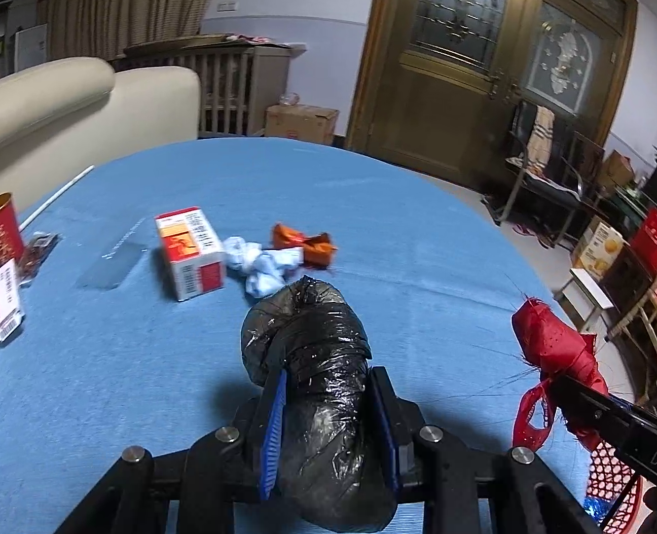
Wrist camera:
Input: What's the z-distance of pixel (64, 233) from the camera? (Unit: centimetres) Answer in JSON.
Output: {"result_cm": 31.6}
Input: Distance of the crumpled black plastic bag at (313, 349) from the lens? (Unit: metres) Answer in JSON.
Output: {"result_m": 0.111}
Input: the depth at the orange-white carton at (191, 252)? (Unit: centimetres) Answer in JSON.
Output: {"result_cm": 24.9}
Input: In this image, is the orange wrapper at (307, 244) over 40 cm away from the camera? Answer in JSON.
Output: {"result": false}
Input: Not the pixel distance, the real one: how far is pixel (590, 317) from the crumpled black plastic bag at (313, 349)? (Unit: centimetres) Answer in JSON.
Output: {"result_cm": 179.0}
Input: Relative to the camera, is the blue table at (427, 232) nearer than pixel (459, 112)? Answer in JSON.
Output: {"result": true}
